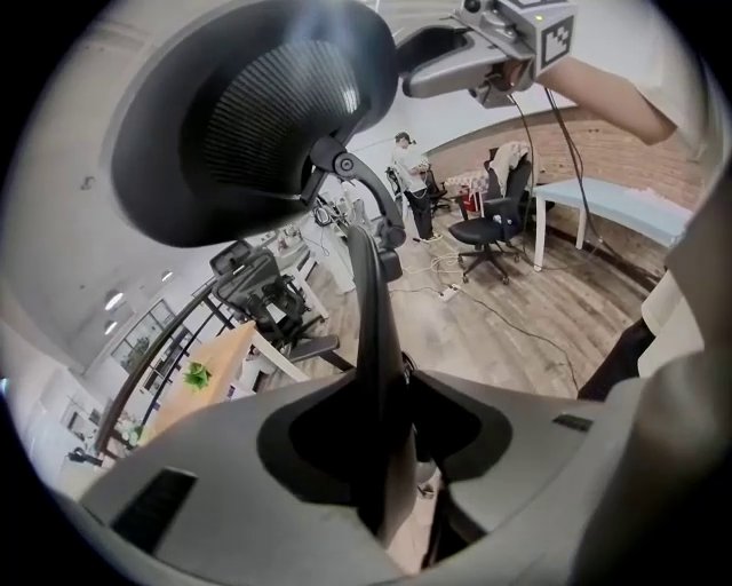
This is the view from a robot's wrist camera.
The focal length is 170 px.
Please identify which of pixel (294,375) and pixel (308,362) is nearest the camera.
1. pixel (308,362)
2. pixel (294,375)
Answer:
2.
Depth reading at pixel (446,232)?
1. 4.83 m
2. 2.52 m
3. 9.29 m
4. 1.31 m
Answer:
2.
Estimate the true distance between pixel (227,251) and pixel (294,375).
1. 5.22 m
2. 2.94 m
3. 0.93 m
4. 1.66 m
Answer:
3.
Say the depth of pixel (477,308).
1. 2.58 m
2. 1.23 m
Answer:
2.
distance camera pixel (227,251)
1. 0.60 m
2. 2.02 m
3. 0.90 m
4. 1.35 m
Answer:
3.
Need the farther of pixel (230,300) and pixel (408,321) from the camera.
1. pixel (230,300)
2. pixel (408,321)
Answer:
2.
